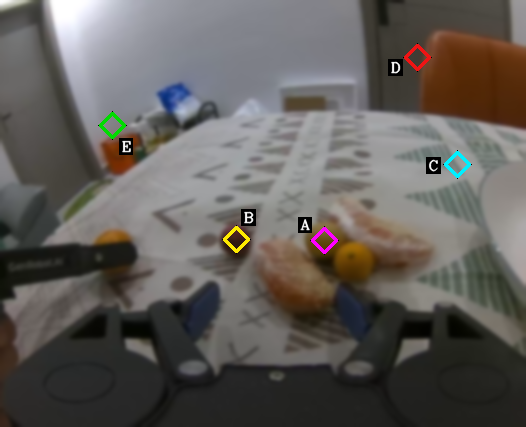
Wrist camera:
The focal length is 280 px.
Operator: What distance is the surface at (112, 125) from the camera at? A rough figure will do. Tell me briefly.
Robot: Maybe 90 inches.
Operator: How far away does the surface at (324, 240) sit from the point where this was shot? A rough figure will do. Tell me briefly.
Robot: Roughly 7 inches from the viewpoint.
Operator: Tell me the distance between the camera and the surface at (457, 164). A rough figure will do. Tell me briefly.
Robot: That's 10 inches.
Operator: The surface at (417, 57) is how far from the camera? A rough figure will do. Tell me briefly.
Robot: It's roughly 47 inches from the lens.
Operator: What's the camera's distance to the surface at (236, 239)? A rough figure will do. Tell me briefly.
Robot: Depth: 8 inches.
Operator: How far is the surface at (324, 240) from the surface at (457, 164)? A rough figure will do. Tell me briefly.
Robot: Estimated: 8 inches.
